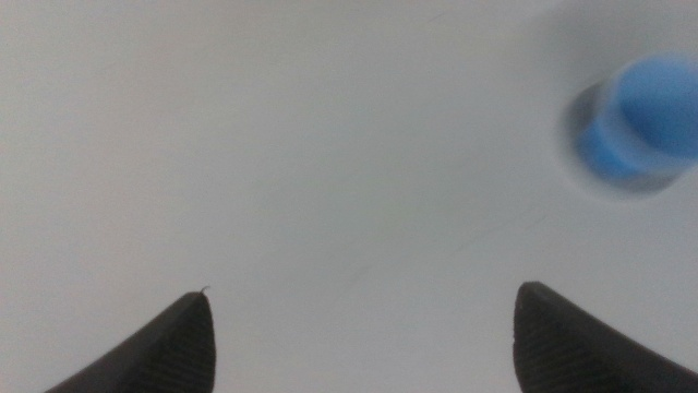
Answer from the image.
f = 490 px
Relative to the camera, the cup at pixel (637, 129) sits at a depth of 33.7cm.
The arm's lateral step to align the jaws with the cup at pixel (637, 129) is 19.2cm right.
